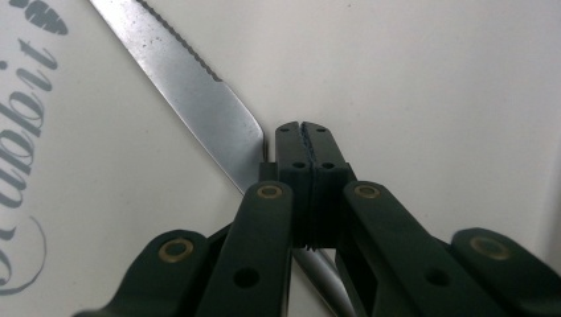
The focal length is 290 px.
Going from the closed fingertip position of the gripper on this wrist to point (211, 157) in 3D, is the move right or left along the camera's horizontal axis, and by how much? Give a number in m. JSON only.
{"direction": "left", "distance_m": 0.030}

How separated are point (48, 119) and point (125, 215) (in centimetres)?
4.2

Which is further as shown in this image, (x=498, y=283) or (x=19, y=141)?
(x=19, y=141)

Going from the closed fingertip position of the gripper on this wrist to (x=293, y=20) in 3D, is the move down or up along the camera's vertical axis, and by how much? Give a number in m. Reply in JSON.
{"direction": "up", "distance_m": 0.048}

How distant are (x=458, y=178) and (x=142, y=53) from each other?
0.134 meters

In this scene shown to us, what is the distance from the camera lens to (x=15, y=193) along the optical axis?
0.322ft

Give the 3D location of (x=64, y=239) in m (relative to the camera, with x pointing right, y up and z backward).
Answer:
(-0.077, -0.029, -0.101)

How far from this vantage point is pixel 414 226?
61mm

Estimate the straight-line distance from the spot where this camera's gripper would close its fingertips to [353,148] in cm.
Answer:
2.5

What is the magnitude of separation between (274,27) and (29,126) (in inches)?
3.66

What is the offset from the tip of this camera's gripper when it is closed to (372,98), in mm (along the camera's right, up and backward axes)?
(32, 19, -7)

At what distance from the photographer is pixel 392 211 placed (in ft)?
0.216

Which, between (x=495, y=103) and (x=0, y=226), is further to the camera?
(x=495, y=103)

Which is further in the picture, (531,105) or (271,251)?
(531,105)

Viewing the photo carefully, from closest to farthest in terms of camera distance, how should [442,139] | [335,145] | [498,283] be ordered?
[498,283], [335,145], [442,139]

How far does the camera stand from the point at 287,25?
4.28 inches

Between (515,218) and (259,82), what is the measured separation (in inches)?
4.88

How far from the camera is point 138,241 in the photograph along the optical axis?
0.104m

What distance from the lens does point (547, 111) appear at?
12.3 centimetres

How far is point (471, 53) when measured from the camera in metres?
0.118

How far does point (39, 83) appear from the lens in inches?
3.85

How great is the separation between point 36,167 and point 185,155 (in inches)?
1.99

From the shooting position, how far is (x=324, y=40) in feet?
0.363

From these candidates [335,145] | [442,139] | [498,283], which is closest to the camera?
[498,283]

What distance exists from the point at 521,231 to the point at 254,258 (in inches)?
5.24

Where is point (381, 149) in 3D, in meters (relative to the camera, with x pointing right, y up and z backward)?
(0.041, 0.004, -0.116)

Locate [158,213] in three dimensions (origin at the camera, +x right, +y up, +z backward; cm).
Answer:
(-4.5, -2.0, -10.5)
